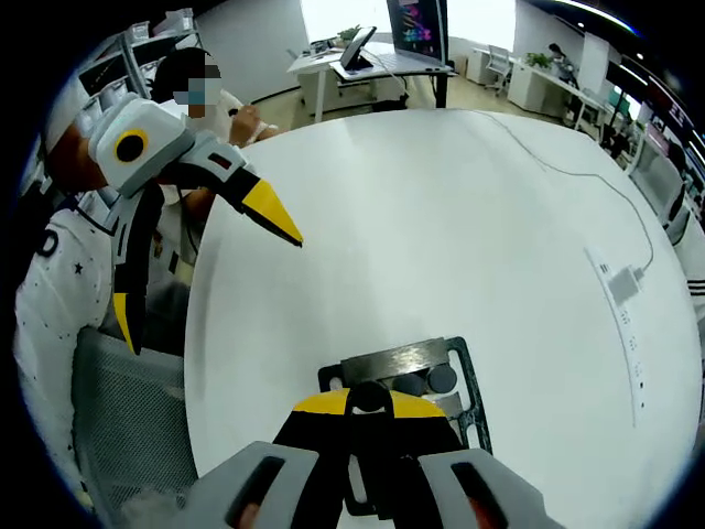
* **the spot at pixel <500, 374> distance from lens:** 7.0 inches.
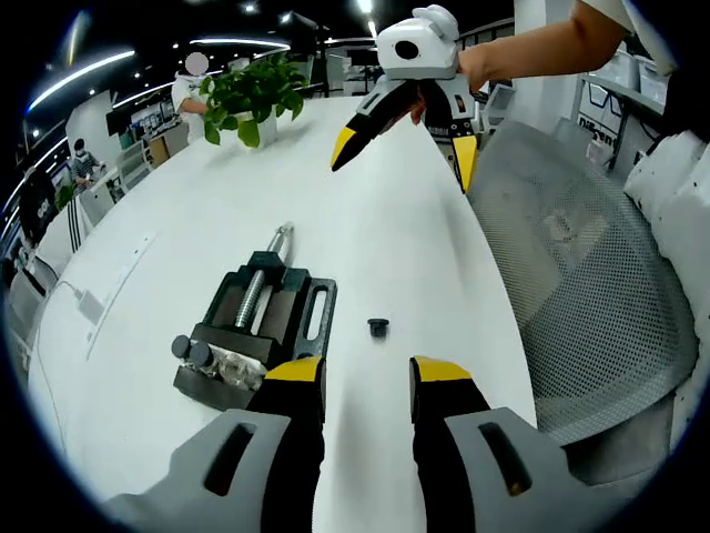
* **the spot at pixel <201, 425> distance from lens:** 5.0 inches.
